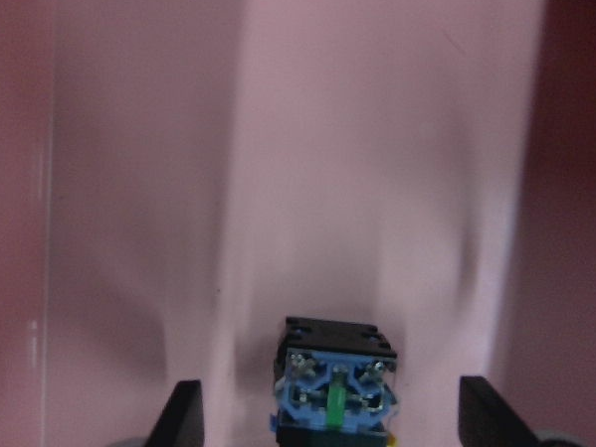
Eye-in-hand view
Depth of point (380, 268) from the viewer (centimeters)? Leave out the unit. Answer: 16.2
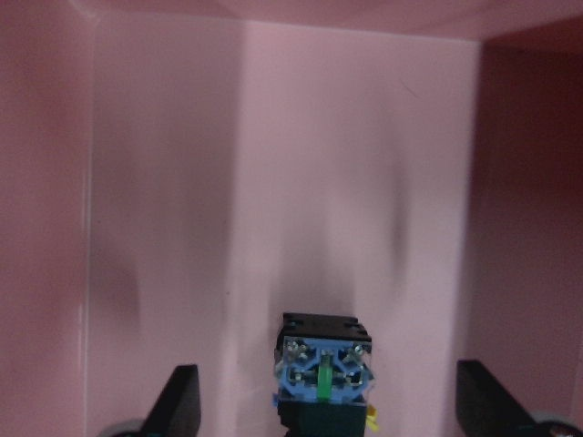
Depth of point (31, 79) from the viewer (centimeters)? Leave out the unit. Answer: 13.7
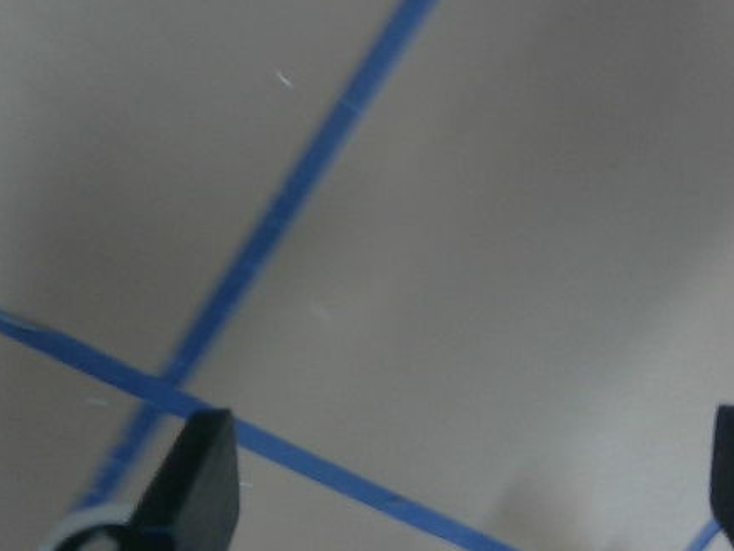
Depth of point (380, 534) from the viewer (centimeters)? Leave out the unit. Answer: 32.6
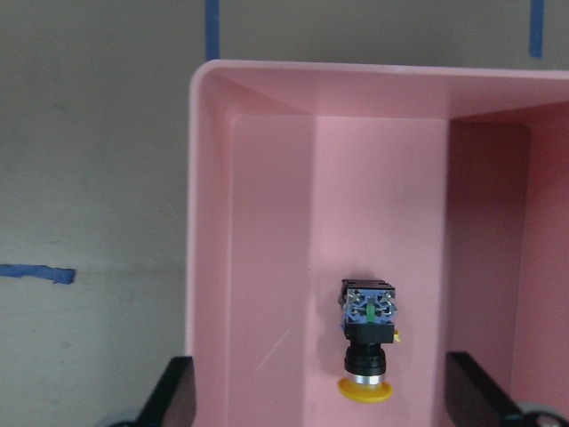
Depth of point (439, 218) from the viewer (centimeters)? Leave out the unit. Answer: 30.7
